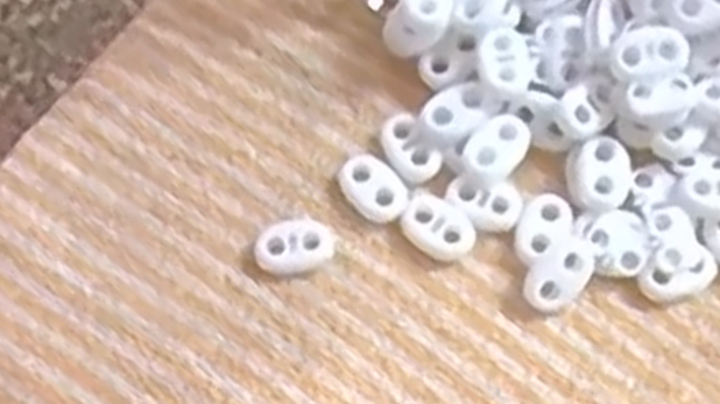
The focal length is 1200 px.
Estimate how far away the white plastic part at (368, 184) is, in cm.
35.1
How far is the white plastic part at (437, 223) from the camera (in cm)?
34.6
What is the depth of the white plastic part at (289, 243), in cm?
34.7
